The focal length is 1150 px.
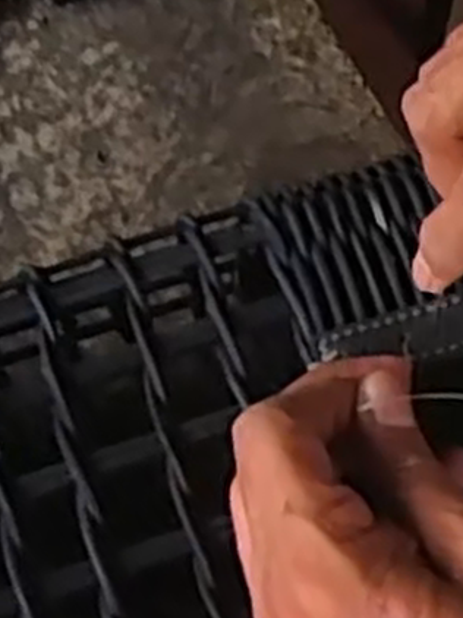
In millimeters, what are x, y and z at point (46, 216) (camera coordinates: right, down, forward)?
(-80, -40, 496)

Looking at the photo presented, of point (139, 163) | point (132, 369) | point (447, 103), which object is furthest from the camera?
point (139, 163)

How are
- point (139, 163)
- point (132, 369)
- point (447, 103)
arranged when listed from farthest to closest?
point (139, 163)
point (132, 369)
point (447, 103)

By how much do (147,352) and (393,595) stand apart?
116mm

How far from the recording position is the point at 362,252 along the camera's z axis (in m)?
0.36

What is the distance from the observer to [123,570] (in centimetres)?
33.4

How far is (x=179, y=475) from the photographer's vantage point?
1.121 feet

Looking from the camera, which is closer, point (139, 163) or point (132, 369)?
point (132, 369)

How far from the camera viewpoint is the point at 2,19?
51.9 cm

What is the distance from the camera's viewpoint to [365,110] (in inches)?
20.38

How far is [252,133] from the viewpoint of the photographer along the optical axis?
0.51 m

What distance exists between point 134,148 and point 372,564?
28.0 cm

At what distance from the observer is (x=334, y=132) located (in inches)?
20.17

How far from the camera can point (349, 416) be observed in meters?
0.31

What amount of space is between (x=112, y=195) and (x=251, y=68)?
0.292 feet

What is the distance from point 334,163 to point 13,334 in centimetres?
20.5

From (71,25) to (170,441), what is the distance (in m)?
0.25

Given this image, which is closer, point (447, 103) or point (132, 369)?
point (447, 103)

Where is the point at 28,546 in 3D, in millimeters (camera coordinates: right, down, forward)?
(-58, 67, 334)

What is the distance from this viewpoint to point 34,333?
0.35 meters

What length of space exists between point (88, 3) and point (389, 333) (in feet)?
0.85

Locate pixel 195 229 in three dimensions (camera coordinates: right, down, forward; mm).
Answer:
(-11, -25, 363)
